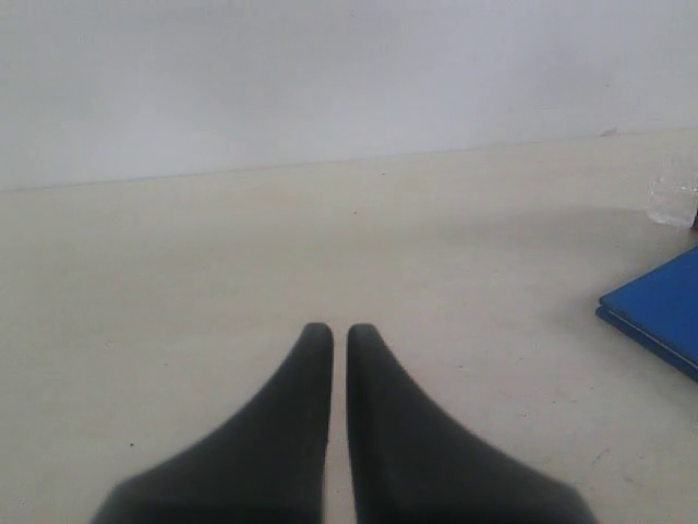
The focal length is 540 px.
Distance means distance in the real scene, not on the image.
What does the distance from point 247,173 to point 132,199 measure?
0.144 metres

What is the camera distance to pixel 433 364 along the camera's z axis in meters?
0.380

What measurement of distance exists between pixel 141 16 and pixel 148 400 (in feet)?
1.378

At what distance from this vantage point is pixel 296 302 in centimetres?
45.5

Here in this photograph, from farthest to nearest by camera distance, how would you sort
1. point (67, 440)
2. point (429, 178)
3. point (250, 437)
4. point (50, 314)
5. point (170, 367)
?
point (429, 178) → point (50, 314) → point (170, 367) → point (67, 440) → point (250, 437)

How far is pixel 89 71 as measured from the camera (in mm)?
621

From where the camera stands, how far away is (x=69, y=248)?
570 millimetres

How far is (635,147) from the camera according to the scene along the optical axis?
26.25 inches

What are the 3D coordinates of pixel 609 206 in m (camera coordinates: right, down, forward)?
(0.265, -0.031, 0.548)

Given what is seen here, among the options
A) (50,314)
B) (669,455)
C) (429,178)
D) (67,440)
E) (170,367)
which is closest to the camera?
(669,455)

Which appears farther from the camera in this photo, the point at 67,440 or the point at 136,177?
the point at 136,177

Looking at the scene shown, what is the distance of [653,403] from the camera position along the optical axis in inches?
13.23

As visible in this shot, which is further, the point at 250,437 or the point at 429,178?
the point at 429,178

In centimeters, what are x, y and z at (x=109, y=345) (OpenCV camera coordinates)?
(-18.8, 8.5, 42.8)

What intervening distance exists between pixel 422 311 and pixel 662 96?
0.476 meters

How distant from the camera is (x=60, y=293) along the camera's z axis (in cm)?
49.8

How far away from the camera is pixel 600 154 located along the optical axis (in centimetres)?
66.0

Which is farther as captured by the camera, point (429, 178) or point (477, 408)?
point (429, 178)

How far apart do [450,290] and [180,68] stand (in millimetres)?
407

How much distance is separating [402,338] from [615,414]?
146mm

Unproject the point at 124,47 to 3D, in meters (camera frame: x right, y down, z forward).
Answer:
(-0.249, -0.213, 0.606)

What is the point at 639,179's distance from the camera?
594 mm

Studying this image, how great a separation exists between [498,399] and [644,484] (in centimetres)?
8.9
